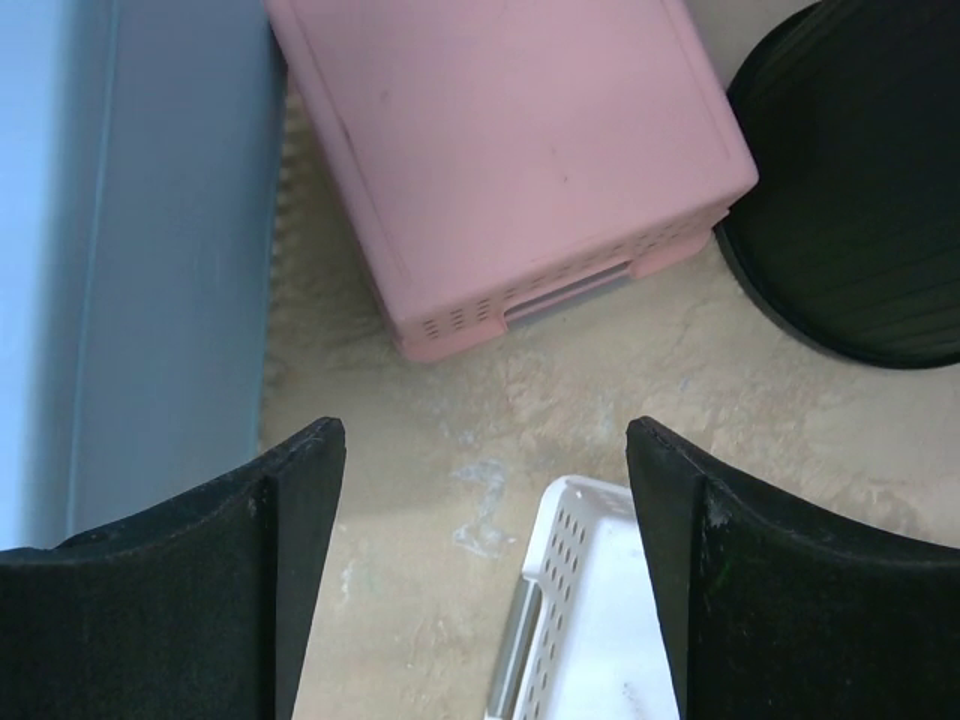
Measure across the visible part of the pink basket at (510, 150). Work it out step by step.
Physical size ≈ 18.7 cm
Edges: (337, 185), (701, 44)
Size in pixels = √((701 - 337)² + (185 - 44)²) = 390 px
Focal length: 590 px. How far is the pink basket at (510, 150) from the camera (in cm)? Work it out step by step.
Distance = focal length × physical size / size in pixels = 590 × 18.7 / 390 = 28.3 cm
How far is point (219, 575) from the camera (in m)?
0.082
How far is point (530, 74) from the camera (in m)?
0.278
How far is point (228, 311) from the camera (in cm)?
24.4
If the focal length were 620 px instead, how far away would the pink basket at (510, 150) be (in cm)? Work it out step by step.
Distance = focal length × physical size / size in pixels = 620 × 18.7 / 390 = 29.7 cm
